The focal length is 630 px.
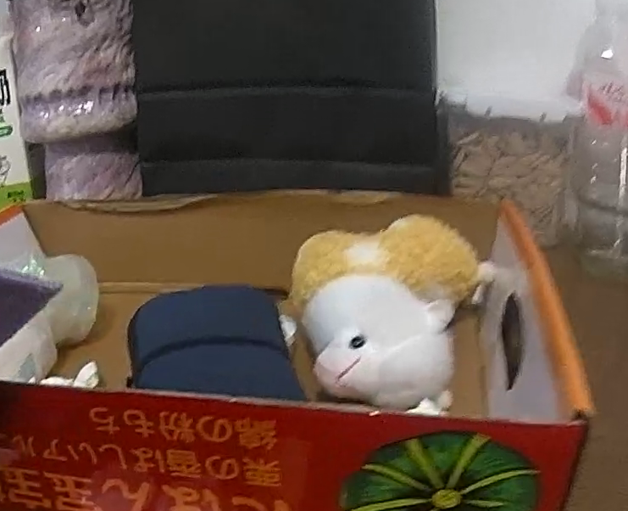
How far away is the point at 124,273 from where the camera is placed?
1.404ft

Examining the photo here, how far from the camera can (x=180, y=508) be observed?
0.191 meters

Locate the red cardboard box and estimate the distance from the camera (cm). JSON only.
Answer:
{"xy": [246, 460], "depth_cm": 17.8}

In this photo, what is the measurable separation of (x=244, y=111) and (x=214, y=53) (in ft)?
0.190

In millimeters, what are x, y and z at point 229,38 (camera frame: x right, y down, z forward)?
(-67, -186, 509)

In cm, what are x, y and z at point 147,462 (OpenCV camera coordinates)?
(-5.2, 6.3, 18.5)

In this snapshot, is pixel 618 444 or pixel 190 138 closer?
pixel 618 444

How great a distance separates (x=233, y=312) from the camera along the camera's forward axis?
287 millimetres

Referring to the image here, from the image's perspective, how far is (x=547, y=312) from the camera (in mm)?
228

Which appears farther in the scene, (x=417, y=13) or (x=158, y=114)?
(x=158, y=114)

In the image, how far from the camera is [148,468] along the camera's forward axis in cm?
18.6

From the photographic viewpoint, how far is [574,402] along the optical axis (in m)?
0.166

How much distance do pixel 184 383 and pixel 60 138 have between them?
1.327 feet

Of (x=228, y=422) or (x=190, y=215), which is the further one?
(x=190, y=215)

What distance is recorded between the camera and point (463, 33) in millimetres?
568

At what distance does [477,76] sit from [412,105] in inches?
5.24

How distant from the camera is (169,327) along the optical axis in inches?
10.73

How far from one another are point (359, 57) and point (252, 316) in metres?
0.282
